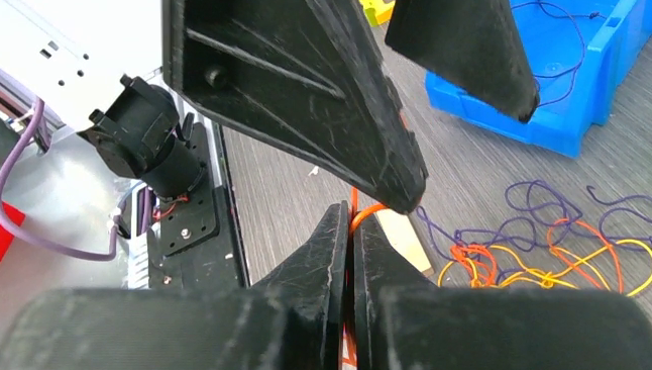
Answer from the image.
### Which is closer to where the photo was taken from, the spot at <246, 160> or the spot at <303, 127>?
Looking at the spot at <246, 160> and the spot at <303, 127>, what sits nearer the lens is the spot at <303, 127>.

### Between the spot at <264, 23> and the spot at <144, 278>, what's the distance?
From the spot at <264, 23> to the spot at <144, 278> it is 0.441 m.

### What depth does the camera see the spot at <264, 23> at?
In camera coordinates, the spot at <264, 23> has a depth of 0.120 m.

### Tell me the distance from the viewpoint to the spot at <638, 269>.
The distance between the camera and the spot at <638, 269> comes out to 0.306 m.

